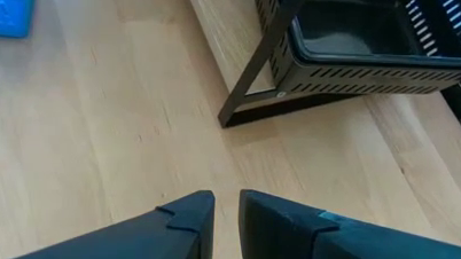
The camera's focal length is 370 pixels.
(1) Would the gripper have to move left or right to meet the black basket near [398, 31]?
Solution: right
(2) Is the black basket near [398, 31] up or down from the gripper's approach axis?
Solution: up
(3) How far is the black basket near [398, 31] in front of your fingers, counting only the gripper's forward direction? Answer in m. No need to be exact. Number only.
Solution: 0.22
